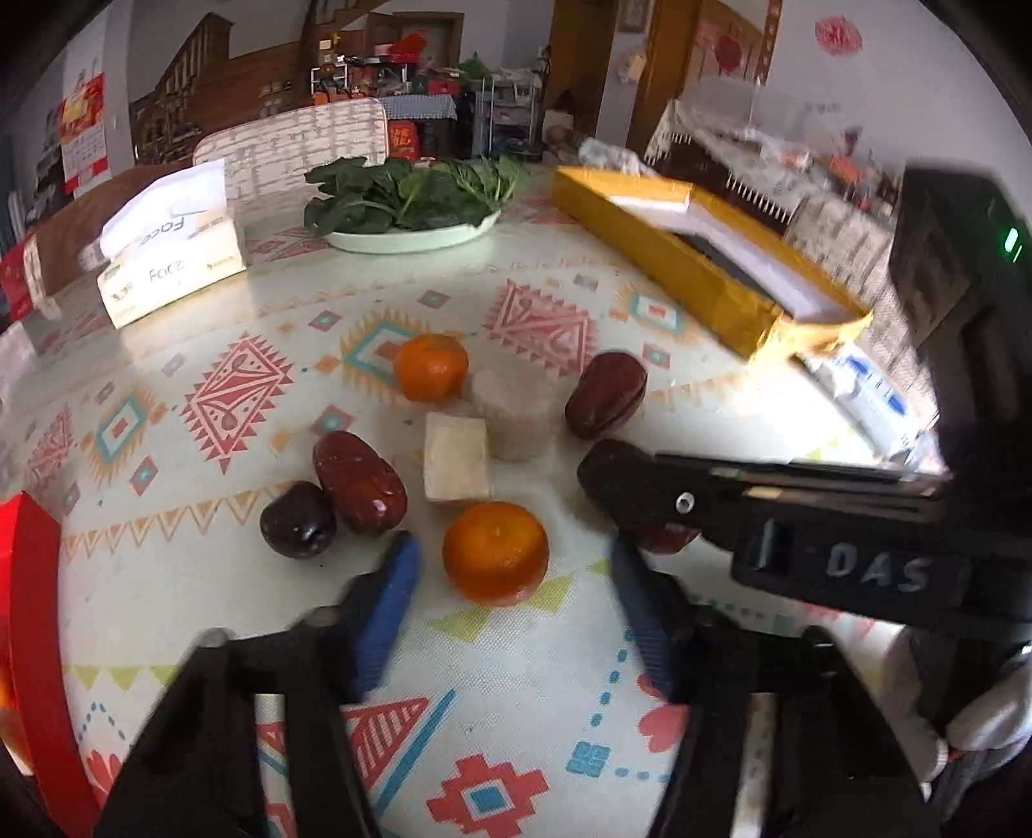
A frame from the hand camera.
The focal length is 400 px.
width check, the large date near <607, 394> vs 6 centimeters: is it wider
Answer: No.
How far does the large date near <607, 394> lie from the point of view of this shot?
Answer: 16.3 centimeters.
